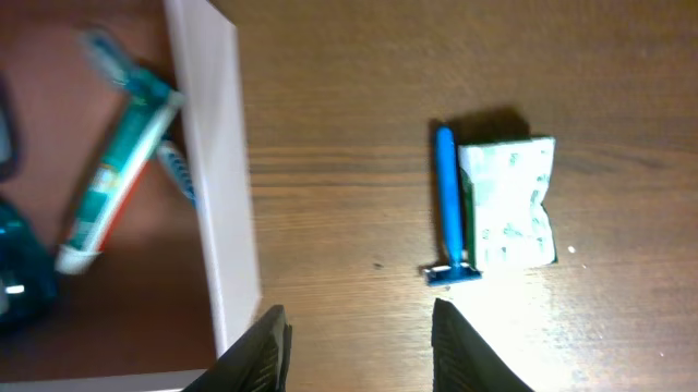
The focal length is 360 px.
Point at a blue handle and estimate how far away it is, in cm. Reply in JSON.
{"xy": [447, 162], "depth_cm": 23.6}
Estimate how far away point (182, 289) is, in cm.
25.8
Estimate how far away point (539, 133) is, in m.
0.248
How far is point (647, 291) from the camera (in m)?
0.280
